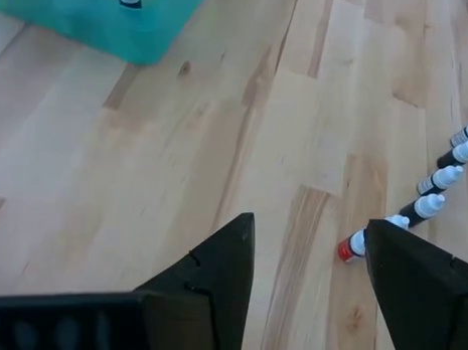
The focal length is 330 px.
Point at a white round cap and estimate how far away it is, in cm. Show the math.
Position in the image: (429, 204)
Edges: (416, 210), (444, 201)
Size in the image = sqrt((444 - 416)^2 + (210 - 201)^2) = 29 px
True size: about 2.2 cm
Depth = focal length * true size / size in the image = 330 * 2.2 / 29 = 25.0 cm
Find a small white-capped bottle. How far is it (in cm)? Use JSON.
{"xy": [463, 153], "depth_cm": 30.7}
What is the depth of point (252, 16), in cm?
36.6
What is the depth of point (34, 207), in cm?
22.4
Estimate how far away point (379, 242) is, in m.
0.093
